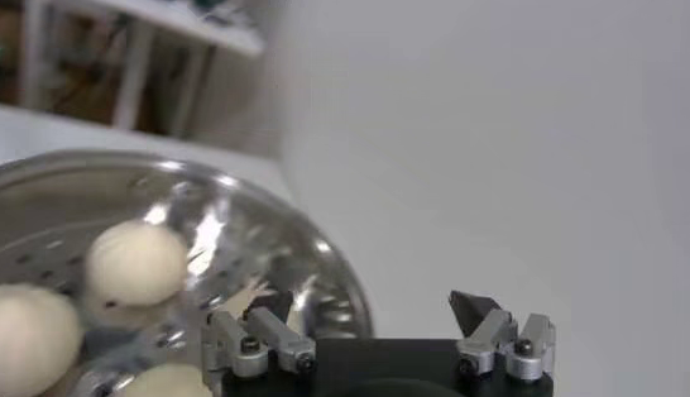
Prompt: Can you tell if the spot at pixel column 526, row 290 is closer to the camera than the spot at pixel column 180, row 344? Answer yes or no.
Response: no

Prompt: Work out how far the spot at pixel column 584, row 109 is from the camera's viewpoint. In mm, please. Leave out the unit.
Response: 412

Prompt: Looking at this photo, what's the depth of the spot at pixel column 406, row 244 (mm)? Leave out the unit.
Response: 607

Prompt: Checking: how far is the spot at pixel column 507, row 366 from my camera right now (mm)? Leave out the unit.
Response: 152

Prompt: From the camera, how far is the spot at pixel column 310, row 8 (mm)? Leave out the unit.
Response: 993

